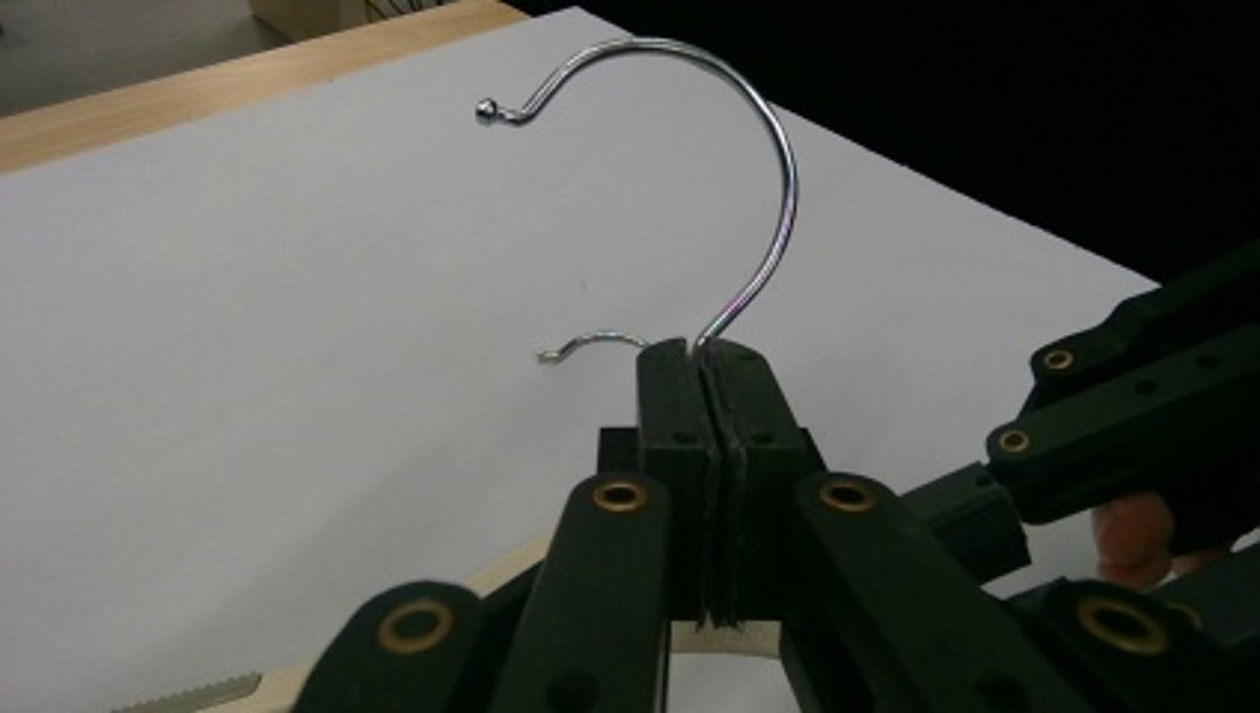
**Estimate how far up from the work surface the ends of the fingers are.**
9.9 centimetres

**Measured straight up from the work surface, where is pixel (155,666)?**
0.0 centimetres

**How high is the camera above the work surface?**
18.8 centimetres

